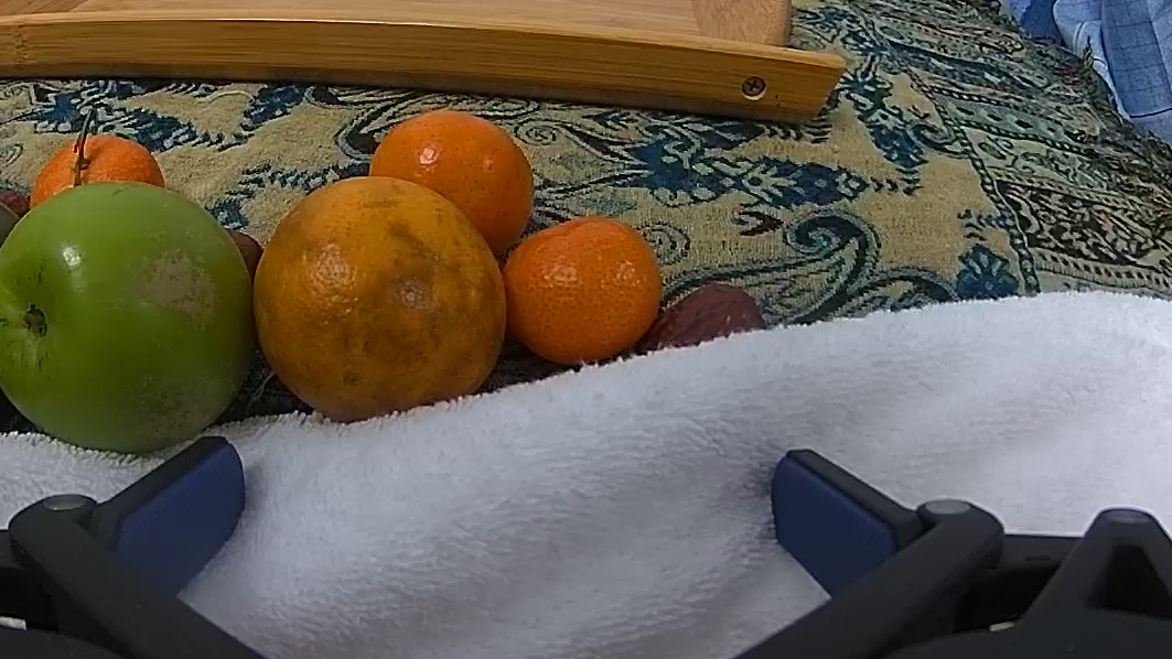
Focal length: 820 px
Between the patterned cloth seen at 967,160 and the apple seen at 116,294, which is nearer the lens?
apple
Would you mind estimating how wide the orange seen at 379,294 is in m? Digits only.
0.049
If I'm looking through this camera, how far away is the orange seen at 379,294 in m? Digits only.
0.148
